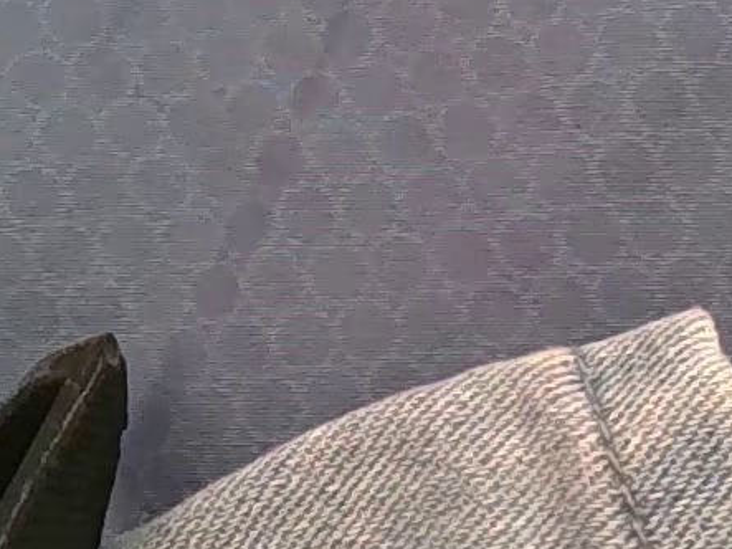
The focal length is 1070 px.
Question: Looking at this photo, would you say the surface at <172, 531> is nearer to the camera than the surface at <23, 275>? Answer yes or no.
Answer: Yes.

Question: Looking at this photo, what's the depth of the surface at <10, 204>?
Answer: 14.4 cm.

Question: How far back from the lens is the surface at <493, 544>?
Answer: 10.7 cm.

Question: From the camera, how far is the surface at <603, 399>?
Answer: 10.7 cm.

Question: The surface at <501, 38> and the surface at <250, 475>: which of them is farther from the lens?
Answer: The surface at <501, 38>.

